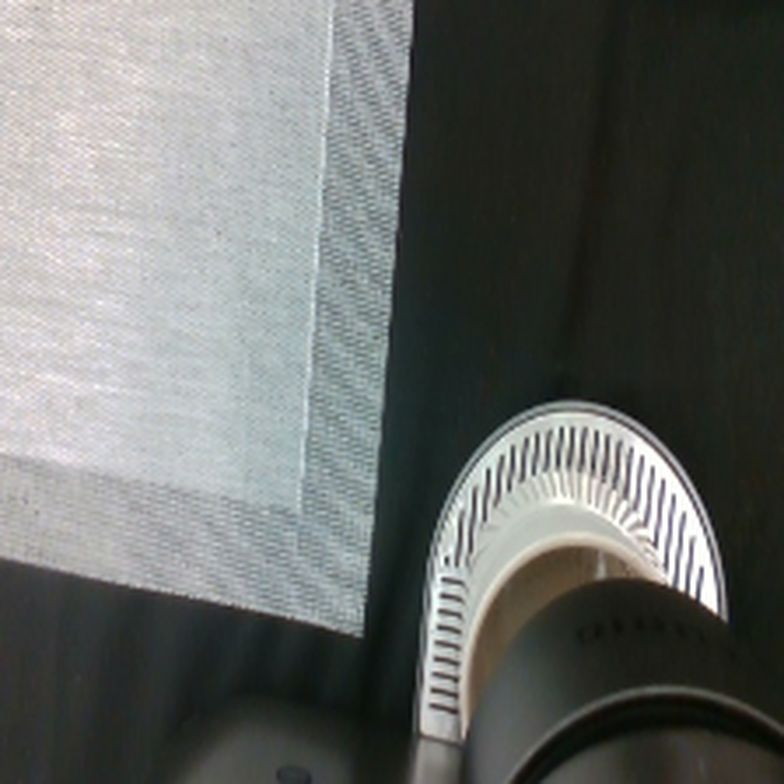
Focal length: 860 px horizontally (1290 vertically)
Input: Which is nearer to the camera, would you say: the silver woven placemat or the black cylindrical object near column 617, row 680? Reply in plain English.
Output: The black cylindrical object sits closer.
